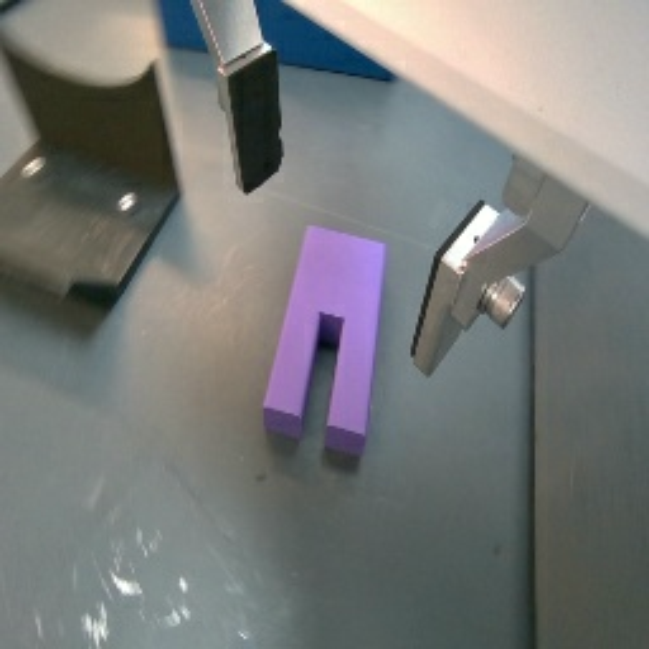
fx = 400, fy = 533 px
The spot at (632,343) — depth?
approx. 19.4 centimetres
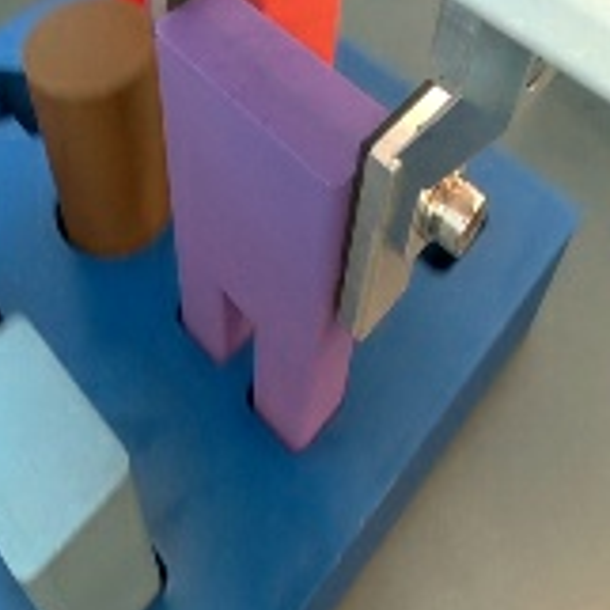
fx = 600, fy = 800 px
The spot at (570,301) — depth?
approx. 27.2 centimetres
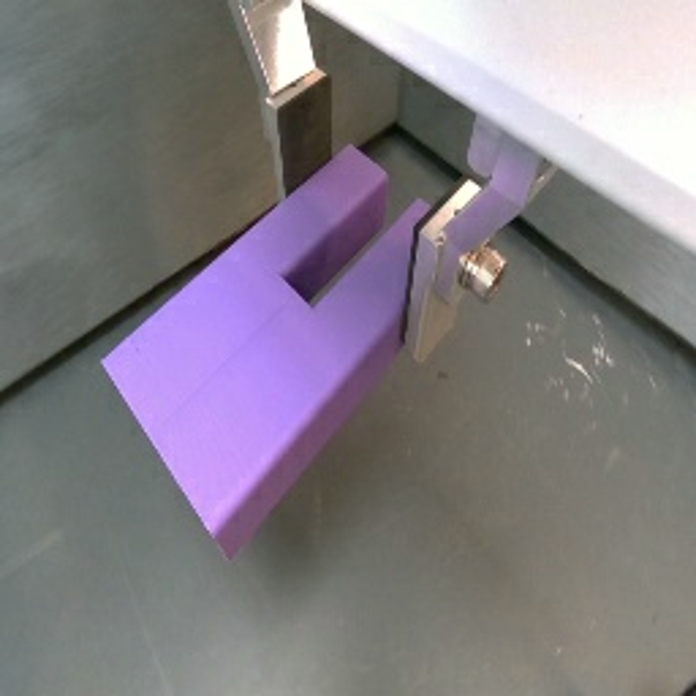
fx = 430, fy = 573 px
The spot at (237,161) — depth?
approx. 25.5 centimetres
